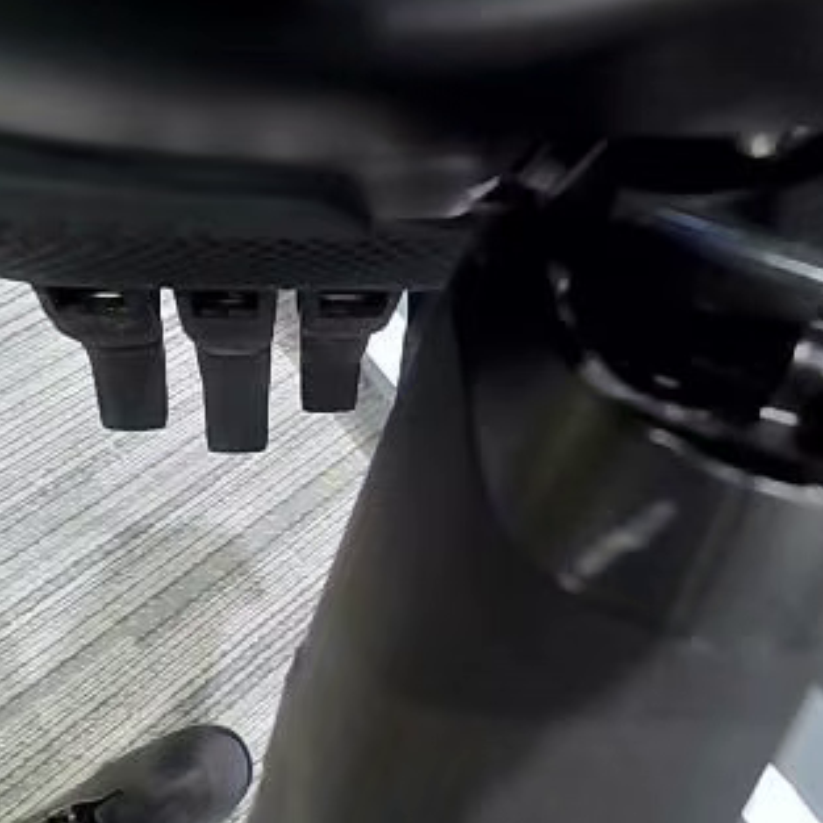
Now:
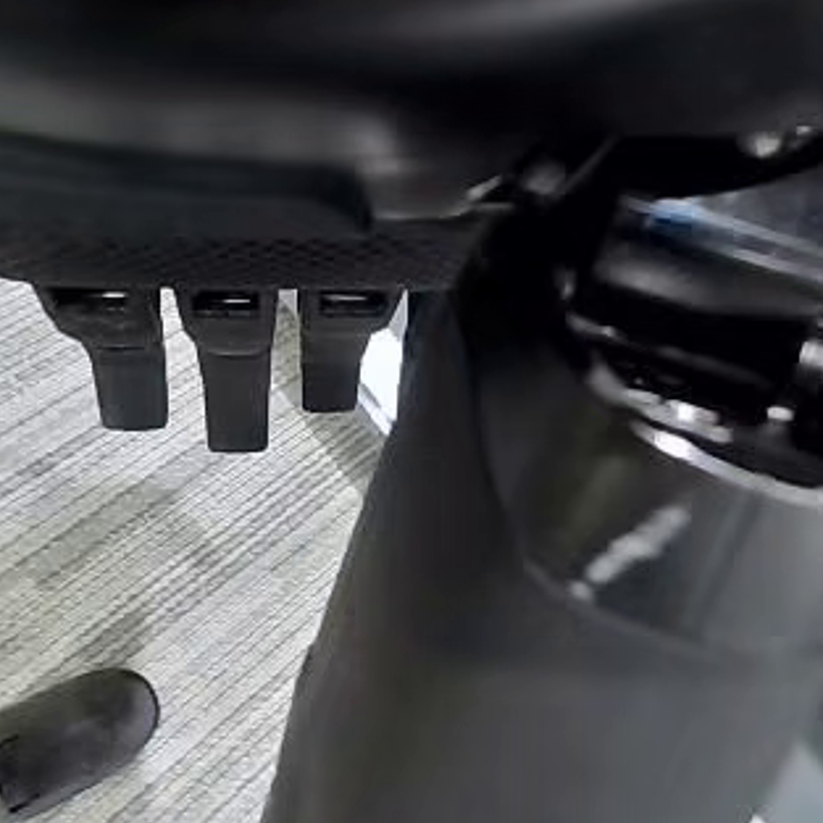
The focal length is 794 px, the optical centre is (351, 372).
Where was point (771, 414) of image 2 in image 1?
on the gripper
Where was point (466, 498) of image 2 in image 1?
on the gripper
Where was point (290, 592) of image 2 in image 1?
hidden
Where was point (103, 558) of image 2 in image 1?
[198, 616]
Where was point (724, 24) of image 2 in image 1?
on the gripper
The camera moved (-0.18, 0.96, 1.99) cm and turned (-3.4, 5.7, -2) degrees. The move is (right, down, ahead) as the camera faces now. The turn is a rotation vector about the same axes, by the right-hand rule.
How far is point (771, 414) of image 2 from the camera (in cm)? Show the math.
Match in image 1: it moves with the camera, so can't triangulate
Estimated depth ≈ 6.5 cm
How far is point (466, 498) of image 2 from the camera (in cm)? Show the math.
Match in image 1: it moves with the camera, so can't triangulate
Estimated depth ≈ 7.1 cm
